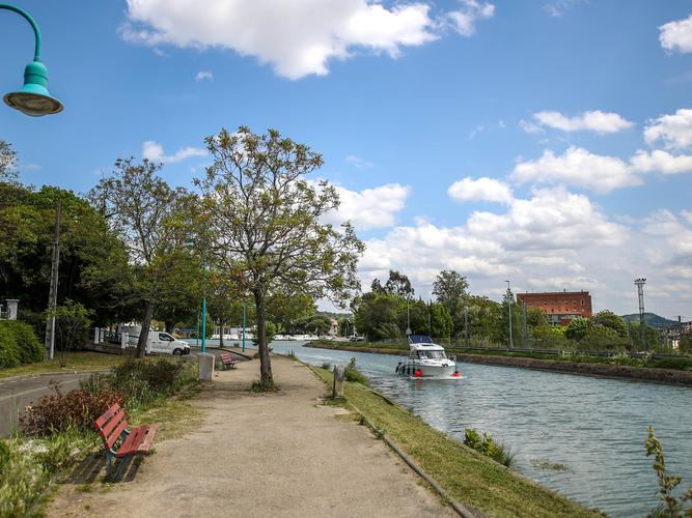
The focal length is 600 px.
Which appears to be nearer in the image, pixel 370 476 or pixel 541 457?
pixel 370 476

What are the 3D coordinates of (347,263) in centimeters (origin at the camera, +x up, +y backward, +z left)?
(-15, -1917, -1)

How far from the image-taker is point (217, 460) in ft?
29.8

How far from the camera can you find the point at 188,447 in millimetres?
10007

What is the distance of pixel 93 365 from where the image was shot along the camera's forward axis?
3061 cm

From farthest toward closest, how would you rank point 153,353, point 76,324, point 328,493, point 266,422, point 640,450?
point 153,353 → point 76,324 → point 640,450 → point 266,422 → point 328,493

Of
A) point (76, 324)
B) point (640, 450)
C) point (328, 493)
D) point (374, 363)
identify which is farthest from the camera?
point (374, 363)

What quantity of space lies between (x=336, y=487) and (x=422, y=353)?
1303 inches

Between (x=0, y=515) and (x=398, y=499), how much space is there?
433 centimetres

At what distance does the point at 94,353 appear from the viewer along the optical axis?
38.8 metres

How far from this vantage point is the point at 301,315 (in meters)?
20.2

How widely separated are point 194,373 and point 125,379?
25.5ft

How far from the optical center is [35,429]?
393 inches

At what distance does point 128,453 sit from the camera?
7596 millimetres

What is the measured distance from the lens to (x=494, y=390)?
32.8m

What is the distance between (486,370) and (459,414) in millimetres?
27723

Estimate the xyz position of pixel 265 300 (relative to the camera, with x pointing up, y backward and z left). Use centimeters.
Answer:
(-137, -1936, 265)

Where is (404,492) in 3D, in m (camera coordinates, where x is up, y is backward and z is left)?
(-2.95, -7.57, -0.72)

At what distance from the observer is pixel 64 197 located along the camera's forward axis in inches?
1862

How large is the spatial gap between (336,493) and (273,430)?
4761 mm

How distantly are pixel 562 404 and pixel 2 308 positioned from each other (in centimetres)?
2862

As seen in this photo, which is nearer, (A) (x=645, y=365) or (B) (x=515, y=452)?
(B) (x=515, y=452)
